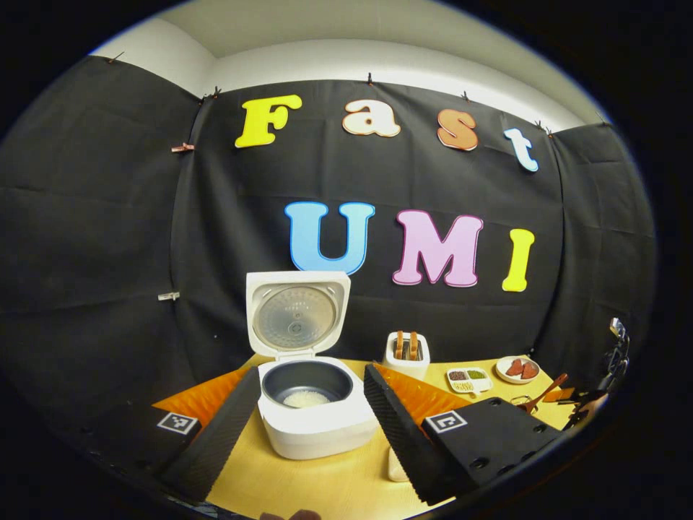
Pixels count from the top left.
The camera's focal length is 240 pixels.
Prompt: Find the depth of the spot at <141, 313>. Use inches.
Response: That's 23.3 inches.

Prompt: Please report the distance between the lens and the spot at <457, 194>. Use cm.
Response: The depth is 81.1 centimeters.

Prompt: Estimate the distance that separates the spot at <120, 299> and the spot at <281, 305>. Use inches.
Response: Somewhere around 25.0 inches.

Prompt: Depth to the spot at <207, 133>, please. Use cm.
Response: I'd say 77.5 centimeters.

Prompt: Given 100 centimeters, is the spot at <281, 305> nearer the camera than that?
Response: yes

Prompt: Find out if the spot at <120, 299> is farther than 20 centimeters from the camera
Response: yes

